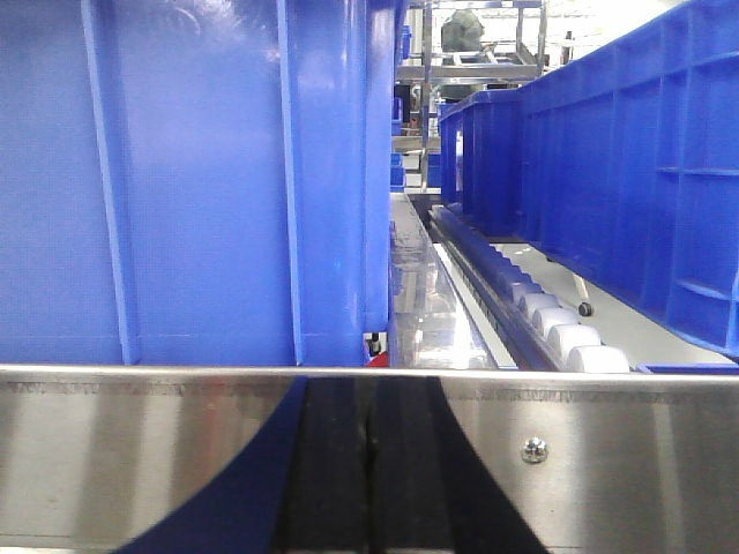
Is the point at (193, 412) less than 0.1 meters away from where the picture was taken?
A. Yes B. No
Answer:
B. No
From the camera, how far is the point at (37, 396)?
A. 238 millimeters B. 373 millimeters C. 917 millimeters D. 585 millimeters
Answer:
A. 238 millimeters
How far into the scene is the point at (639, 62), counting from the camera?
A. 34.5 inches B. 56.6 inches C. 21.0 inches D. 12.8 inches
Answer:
D. 12.8 inches
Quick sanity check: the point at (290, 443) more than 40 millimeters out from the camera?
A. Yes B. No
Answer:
A. Yes
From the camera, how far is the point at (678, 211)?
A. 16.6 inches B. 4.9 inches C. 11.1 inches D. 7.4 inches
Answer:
C. 11.1 inches
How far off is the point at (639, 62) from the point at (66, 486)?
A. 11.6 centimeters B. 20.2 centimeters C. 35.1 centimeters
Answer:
C. 35.1 centimeters
